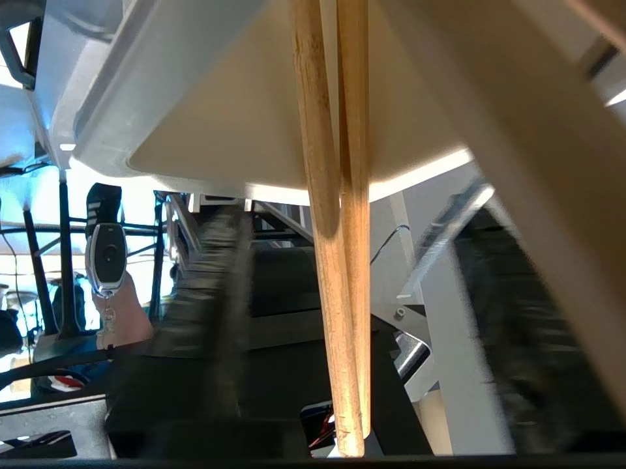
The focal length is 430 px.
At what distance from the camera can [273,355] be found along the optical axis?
1.242 feet

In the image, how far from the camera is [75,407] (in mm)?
315

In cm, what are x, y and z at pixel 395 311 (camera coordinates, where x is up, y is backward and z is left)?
(-8.3, -45.3, -8.8)

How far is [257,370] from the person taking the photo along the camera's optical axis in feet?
1.202

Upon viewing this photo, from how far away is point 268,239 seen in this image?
1.941ft

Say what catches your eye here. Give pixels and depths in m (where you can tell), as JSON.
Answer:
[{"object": "remote", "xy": [109, 260], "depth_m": 0.352}, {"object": "white box", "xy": [203, 98]}, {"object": "chopsticks", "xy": [334, 260]}]

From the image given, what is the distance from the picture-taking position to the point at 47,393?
12.20 inches

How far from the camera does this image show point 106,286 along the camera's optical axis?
1.140 feet

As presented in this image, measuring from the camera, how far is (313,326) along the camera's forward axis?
0.413 metres

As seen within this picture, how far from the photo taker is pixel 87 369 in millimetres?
331

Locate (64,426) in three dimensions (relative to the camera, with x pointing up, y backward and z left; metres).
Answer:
(-0.152, -0.325, 0.196)
